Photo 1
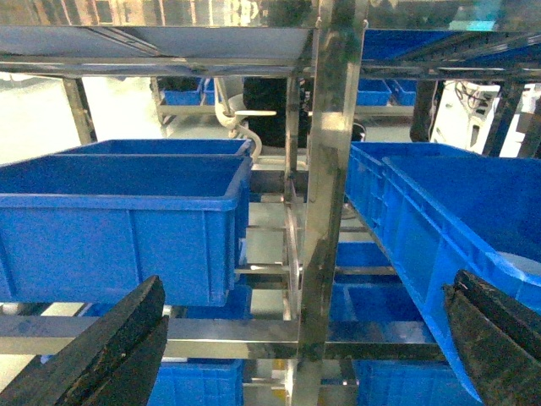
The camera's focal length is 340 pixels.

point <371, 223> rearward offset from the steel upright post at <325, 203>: 0.405 m.
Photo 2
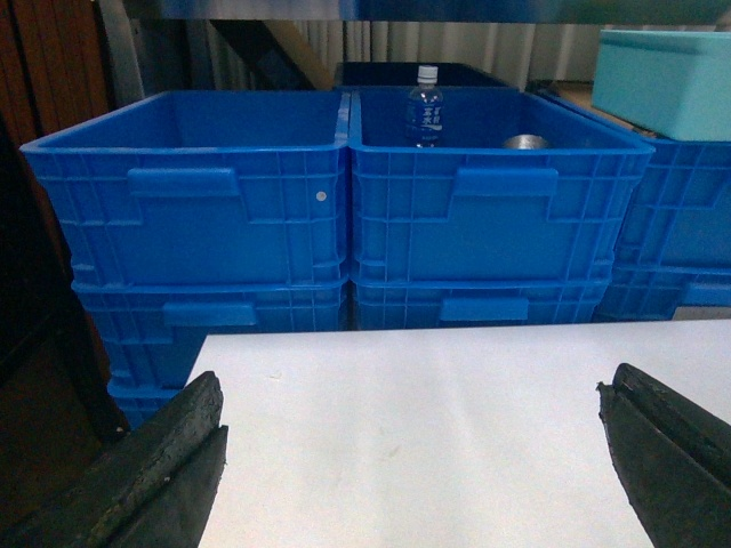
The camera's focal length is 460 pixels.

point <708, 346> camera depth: 0.524 m.
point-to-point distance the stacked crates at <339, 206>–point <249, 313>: 0.159 m.
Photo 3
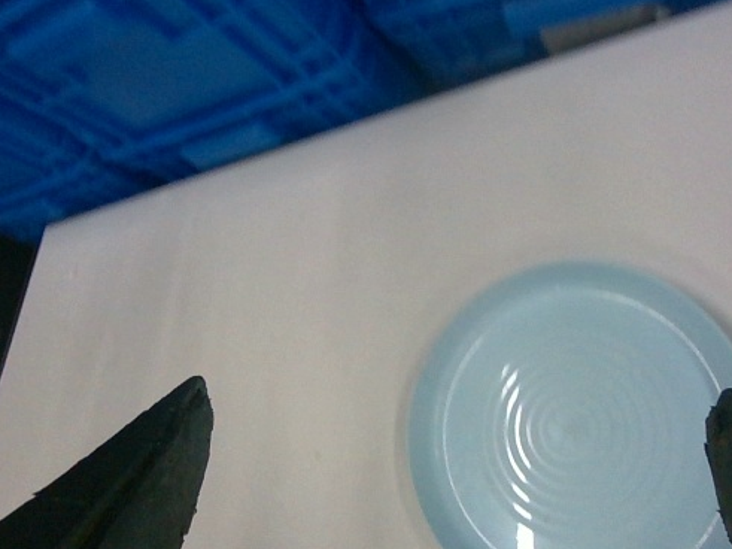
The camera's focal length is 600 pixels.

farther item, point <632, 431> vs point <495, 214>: Point <495, 214>.
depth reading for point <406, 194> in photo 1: 0.556 m.
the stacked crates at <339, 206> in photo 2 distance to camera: 0.491 m.
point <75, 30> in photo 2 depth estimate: 0.736 m.
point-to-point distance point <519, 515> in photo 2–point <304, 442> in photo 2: 0.183 m.
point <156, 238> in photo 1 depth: 0.471 m.
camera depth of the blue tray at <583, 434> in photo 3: 0.312 m.
